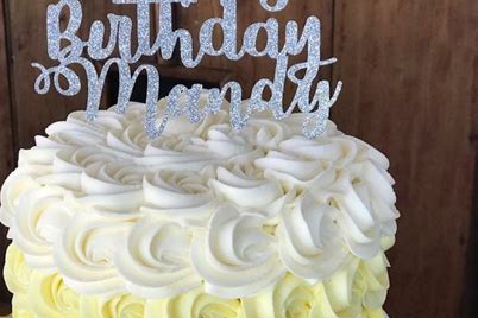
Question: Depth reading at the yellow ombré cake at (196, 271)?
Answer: 0.978 m

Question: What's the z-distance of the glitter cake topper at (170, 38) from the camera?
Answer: 1.101 m

